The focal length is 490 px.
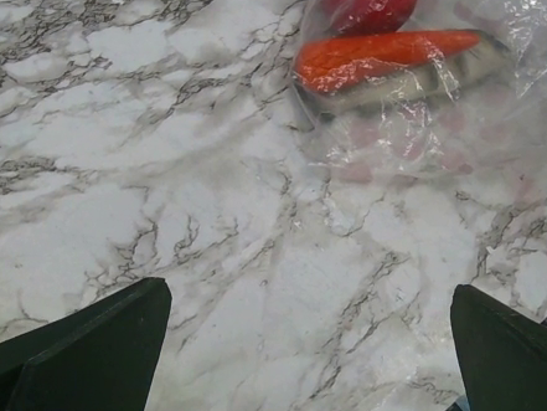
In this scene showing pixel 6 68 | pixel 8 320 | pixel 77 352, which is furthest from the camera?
pixel 6 68

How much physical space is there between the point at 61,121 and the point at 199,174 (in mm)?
100

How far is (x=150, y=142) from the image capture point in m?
0.36

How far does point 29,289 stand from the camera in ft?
1.03

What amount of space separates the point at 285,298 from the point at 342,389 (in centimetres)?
7.4

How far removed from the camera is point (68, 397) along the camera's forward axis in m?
0.10

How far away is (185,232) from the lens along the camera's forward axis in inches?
13.62

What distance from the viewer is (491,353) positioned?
10.5 cm

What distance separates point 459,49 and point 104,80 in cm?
27.3

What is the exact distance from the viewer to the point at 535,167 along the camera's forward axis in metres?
0.43

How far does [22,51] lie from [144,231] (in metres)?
0.16

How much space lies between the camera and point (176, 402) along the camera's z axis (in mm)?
305

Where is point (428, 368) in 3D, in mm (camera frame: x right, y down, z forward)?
(114, 120, 342)

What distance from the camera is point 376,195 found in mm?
384

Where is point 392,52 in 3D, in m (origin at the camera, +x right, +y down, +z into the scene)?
(0.092, -0.118, 0.375)

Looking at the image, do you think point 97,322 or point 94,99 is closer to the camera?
point 97,322

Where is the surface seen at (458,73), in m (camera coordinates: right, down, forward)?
(0.157, -0.112, 0.404)

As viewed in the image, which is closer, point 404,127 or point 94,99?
point 94,99

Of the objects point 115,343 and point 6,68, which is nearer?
point 115,343

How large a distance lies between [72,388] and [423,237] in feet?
1.07

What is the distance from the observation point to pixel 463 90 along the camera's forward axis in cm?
44.2

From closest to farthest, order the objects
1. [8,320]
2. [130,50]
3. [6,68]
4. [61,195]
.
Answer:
[8,320]
[61,195]
[6,68]
[130,50]

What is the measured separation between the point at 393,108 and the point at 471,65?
0.08m
